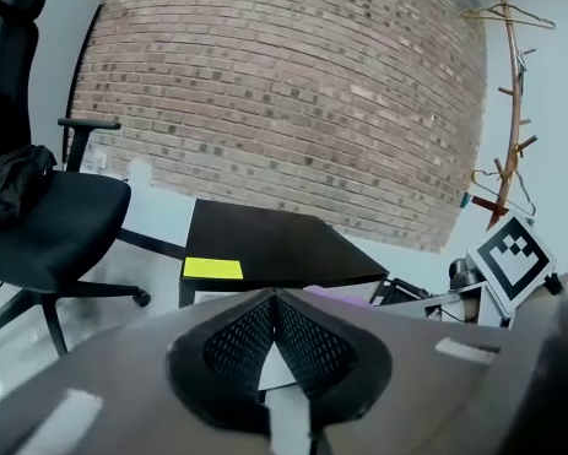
distance from the point at 242,206 to the brick wall at 286,75? Tell me briefly.
=> 0.648 m
What distance is the point at 182,298 from the camera at? Answer in a sentence.
=> The point at 182,298 sits about 0.233 m away.
Depth estimate for the brick wall at 286,75, please. Tell me briefly.
=> 0.667 m.
Compute the depth of the point at 113,86 in camera coordinates. Answer in a sentence.
=> It's roughly 0.566 m from the lens.
distance camera the point at 242,206
Answer in a sentence.
=> Its depth is about 0.528 m.
Depth order question: does the point at 113,200 come after the point at 356,107 going away from the camera? Yes or no?
=> No
